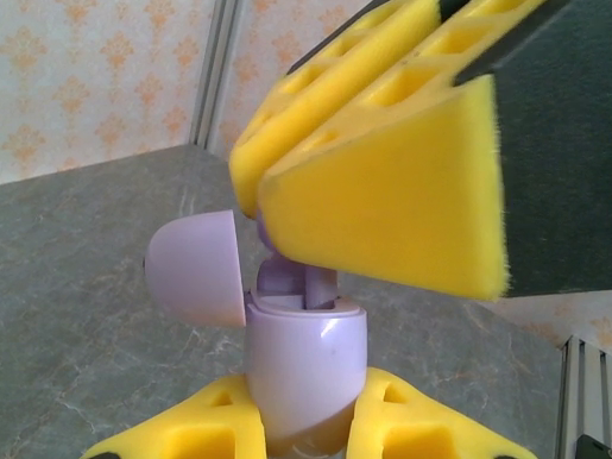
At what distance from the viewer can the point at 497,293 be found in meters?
0.072

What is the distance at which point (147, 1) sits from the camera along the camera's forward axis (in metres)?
0.681

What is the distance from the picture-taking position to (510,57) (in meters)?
0.058

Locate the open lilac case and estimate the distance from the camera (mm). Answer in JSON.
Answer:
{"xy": [304, 371], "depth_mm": 72}

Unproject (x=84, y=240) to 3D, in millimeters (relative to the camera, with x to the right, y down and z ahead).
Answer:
(-260, 13, 543)

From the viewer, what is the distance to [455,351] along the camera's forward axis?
22.85 inches

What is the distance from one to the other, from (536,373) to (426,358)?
0.157 m

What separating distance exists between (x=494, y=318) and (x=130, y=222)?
523 millimetres

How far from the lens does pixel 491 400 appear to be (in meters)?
0.523

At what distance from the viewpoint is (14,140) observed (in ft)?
1.989

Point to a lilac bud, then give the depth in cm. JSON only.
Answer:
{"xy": [310, 288], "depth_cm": 8.2}

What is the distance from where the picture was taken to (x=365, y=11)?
0.119 meters

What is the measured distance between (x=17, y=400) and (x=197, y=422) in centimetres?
37.2

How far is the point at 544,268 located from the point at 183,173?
73.8cm

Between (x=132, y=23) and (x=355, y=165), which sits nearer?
(x=355, y=165)

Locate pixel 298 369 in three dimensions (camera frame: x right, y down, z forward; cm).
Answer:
(-0.1, 2.1, 7.2)

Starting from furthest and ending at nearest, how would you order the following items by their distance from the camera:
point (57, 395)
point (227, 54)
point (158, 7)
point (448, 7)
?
1. point (227, 54)
2. point (158, 7)
3. point (57, 395)
4. point (448, 7)

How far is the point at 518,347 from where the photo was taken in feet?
2.058

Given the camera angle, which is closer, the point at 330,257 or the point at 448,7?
the point at 330,257
